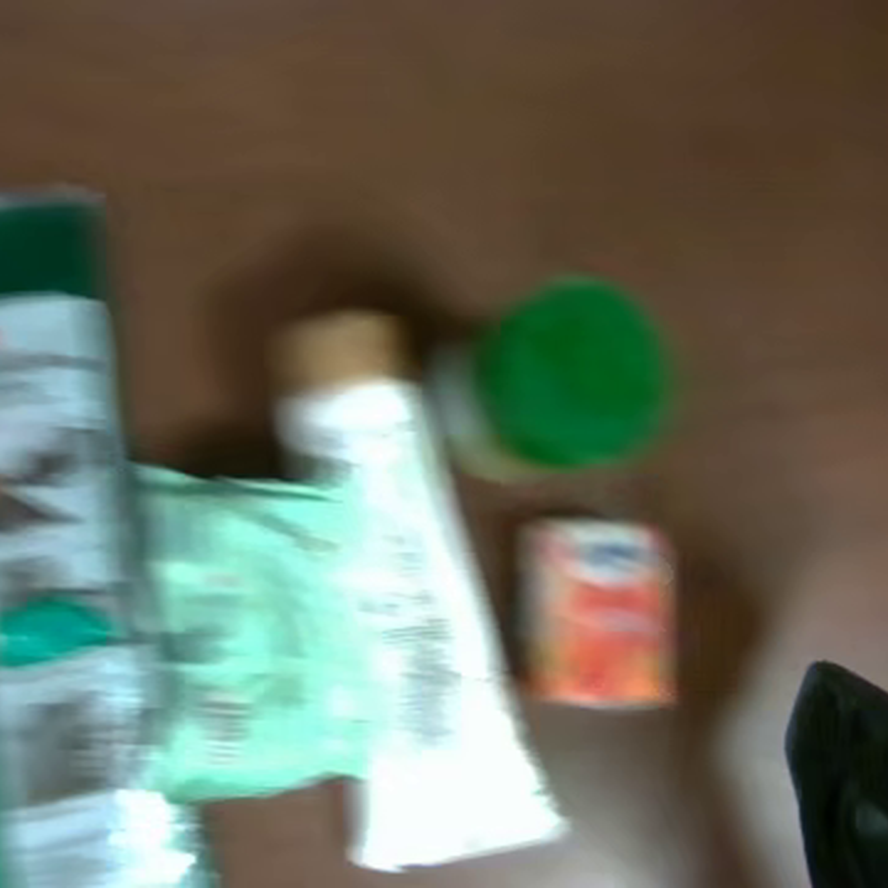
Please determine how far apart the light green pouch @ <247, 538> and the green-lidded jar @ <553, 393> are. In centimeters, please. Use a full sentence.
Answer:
The direct distance between the light green pouch @ <247, 538> and the green-lidded jar @ <553, 393> works out to 11.9 centimeters.
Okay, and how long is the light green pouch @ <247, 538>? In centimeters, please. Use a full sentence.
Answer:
The object referred to as the light green pouch @ <247, 538> is roughly 11.5 centimeters long.
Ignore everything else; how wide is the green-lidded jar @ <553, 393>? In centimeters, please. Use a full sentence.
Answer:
To fit around the green-lidded jar @ <553, 393>, the fingers should spread 6.0 centimeters.
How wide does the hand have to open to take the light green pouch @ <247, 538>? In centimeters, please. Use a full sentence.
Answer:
The light green pouch @ <247, 538> is approximately 6.9 centimeters in width.
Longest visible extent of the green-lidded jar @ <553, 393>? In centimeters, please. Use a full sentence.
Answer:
In real life, the green-lidded jar @ <553, 393> is about 8.4 centimeters long.
